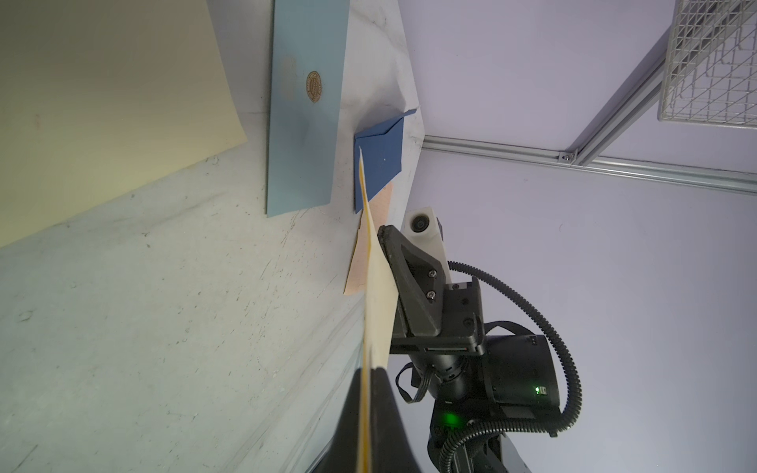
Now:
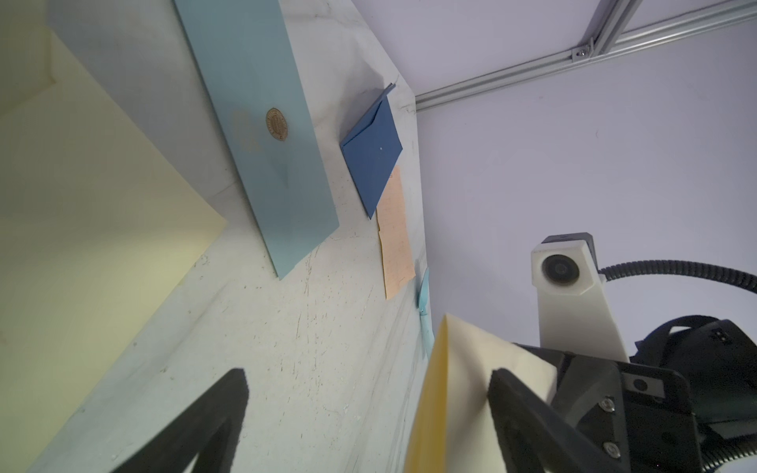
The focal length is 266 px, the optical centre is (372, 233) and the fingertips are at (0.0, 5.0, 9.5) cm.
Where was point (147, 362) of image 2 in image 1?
[135, 218]
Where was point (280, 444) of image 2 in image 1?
[209, 369]
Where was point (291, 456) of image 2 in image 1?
[214, 387]
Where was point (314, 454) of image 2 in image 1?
[233, 399]
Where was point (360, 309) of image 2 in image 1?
[319, 288]
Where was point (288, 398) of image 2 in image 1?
[232, 329]
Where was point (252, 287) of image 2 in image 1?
[242, 209]
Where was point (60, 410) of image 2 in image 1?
[49, 214]
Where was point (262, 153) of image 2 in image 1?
[294, 102]
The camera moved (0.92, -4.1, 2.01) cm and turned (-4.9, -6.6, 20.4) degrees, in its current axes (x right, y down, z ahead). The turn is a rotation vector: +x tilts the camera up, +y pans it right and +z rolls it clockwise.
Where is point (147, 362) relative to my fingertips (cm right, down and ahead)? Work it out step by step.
In image 1: (135, 218)
Lens distortion: small, but non-square pixels can throw off triangulation
Depth ~ 13.8 cm
Right of the camera ~ -11.7 cm
Down from the camera ~ 6.3 cm
From the fingertips = (right, down, depth) - fingertips = (-11.7, 6.3, 13.8) - (0.0, 5.0, 9.5) = (-11.7, 1.3, 4.3) cm
Between the fingers? no
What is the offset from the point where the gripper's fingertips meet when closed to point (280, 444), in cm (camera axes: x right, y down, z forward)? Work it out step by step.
In image 1: (209, 369)
Lens distortion: small, but non-square pixels can throw off triangulation
Depth ~ 21.4 cm
Right of the camera ~ -7.3 cm
Down from the camera ~ 15.9 cm
From the fingertips = (right, down, depth) - fingertips = (-7.3, 15.9, 21.4) - (0.0, 5.0, 9.5) = (-7.3, 10.9, 11.9) cm
Between the fingers? no
